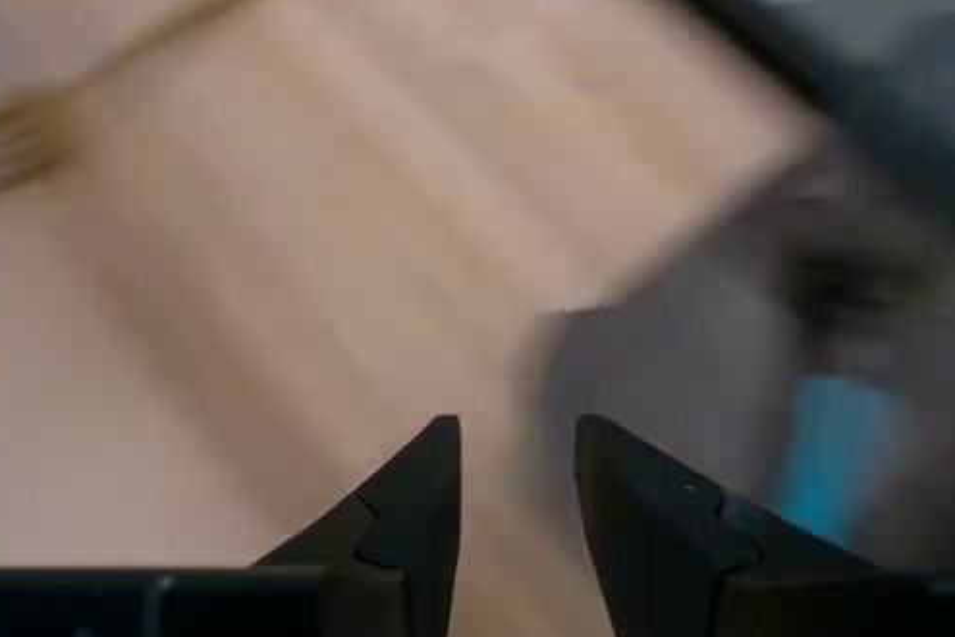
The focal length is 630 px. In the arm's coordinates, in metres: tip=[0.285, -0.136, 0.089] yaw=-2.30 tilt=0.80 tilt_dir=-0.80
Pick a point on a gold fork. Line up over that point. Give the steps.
Gold fork: at (2, 145)
Going straight down, the gripper lands at: (480, 518)
Offset right in the image ≈ -0.174 m
Offset up in the image ≈ 0.124 m
Image right, in the arm's axes = (cos(yaw), sin(yaw)) = (cos(-2.30), sin(-2.30)) = (-0.666, -0.746)
Image up, in the arm's axes = (-sin(yaw), cos(yaw)) = (0.746, -0.666)
Move = offset right × image right + offset up × image up = -0.174 × (-0.666, -0.746) + 0.124 × (0.746, -0.666) = (0.208, 0.047) m
New position = tip + move = (0.285, -0.136) + (0.208, 0.047) = (0.493, -0.089) m
Distance to move = √(0.208² + 0.047²) = 0.213 m
Lined up to begin with (within 0.02 m)? 0.213 ≥ 0.02, so no
